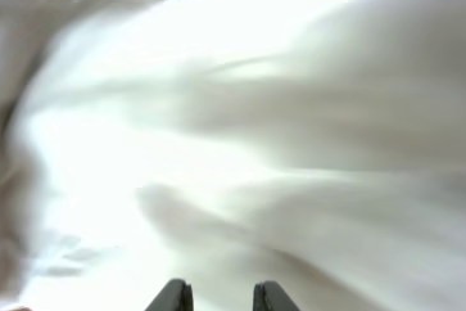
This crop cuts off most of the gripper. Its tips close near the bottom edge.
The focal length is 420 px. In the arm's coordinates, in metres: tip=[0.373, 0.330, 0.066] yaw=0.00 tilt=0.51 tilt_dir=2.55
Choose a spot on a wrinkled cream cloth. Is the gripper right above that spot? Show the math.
Wrinkled cream cloth: pixel (336, 126)
Spot straight below the gripper: (307, 207)
Offset right in the image ≈ 0.010 m
Offset up in the image ≈ 0.034 m
Image right, in the arm's axes = (cos(yaw), sin(yaw)) = (cos(0.00), sin(0.00)) = (1.000, 0.000)
Image up, in the arm's axes = (-sin(yaw), cos(yaw)) = (0.000, 1.000)
Move = offset right × image right + offset up × image up = 0.010 × (1.000, 0.000) + 0.034 × (0.000, 1.000) = (0.010, 0.034) m
Goal = tip + move = (0.373, 0.330) + (0.010, 0.034) = (0.383, 0.364) m
Length of the move = √(0.010² + 0.034²) = 0.035 m
Lined up (within 0.02 m)? 0.035 ≥ 0.02, so no
